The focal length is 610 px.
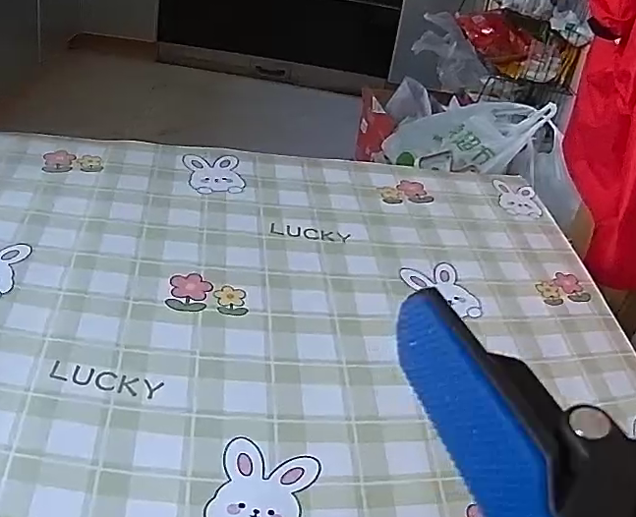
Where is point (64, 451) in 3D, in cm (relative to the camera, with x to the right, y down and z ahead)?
(-17.9, 15.3, 41.4)

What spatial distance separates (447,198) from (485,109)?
2.666 ft

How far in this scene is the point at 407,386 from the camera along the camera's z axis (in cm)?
54.5

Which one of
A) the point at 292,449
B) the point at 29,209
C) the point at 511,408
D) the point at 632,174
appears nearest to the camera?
the point at 511,408

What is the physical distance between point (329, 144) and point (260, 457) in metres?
1.551

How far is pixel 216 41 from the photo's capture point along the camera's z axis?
2.182 metres

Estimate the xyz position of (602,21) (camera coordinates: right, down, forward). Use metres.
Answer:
(0.498, -0.353, 0.882)

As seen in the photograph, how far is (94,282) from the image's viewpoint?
0.564 m

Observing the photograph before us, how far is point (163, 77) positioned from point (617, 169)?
1.663 meters

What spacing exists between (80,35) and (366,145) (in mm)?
1265

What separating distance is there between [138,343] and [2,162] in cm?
34.7

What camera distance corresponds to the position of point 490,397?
0.096m

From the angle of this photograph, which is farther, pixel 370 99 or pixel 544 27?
pixel 370 99

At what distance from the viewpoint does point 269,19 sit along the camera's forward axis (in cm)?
212.5

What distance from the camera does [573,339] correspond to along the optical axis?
63.4 centimetres

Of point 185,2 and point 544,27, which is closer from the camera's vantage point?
point 544,27

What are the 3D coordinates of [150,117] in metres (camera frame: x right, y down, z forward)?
(-0.534, -0.451, 1.854)

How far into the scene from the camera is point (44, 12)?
1773 mm

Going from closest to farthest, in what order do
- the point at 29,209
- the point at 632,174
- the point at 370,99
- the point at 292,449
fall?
the point at 292,449
the point at 29,209
the point at 632,174
the point at 370,99

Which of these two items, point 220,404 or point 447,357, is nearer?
point 447,357

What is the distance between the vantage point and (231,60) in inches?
87.45

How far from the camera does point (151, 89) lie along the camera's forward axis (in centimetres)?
201.5
